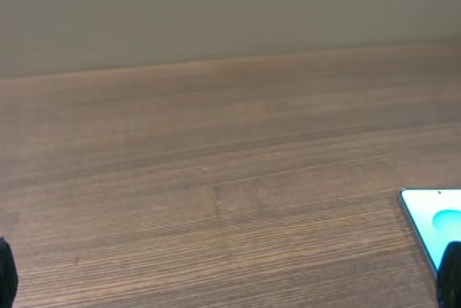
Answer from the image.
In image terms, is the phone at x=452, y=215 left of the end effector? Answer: no
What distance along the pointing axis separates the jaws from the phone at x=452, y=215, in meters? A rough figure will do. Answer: 0.20
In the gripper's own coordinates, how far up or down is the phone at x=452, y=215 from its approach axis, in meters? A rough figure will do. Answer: down 0.16
